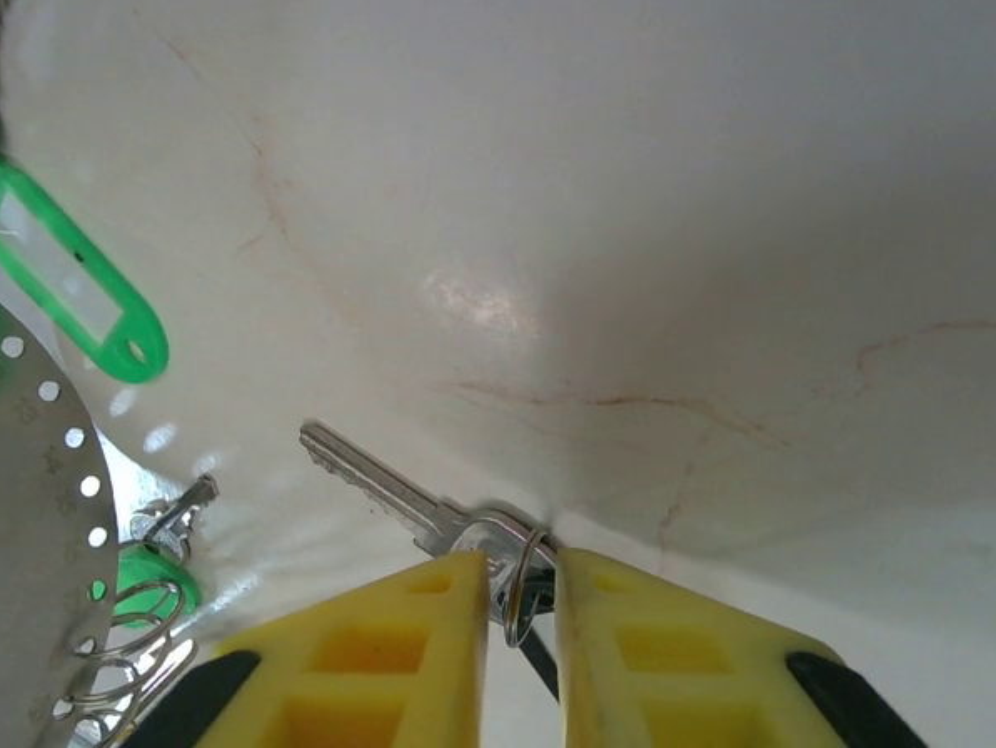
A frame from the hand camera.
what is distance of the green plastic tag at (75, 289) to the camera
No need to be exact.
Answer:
Looks like 12 centimetres.
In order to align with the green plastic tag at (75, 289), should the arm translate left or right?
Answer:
left
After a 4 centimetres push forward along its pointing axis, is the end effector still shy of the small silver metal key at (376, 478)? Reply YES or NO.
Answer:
NO.
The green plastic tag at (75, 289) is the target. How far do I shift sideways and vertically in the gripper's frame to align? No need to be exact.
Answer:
Move the gripper 8 centimetres left and 3 centimetres up.
